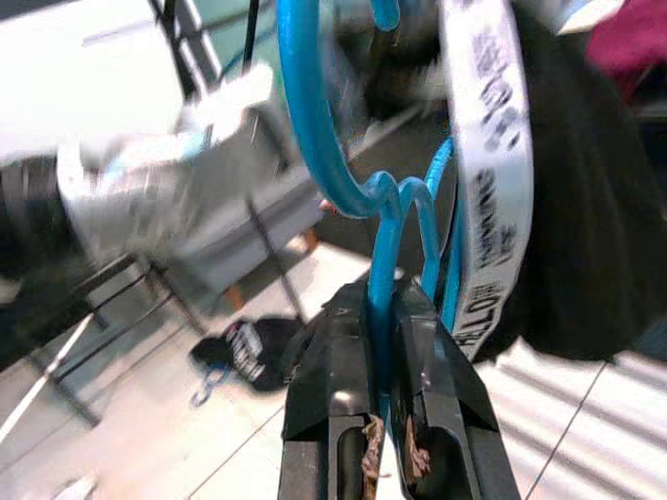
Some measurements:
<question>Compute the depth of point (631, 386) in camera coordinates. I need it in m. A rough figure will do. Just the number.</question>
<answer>0.89</answer>
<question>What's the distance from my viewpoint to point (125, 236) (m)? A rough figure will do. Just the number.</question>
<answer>0.24</answer>
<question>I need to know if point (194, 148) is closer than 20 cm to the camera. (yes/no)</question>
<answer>No</answer>
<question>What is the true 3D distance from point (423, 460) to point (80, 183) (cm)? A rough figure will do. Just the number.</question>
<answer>22</answer>
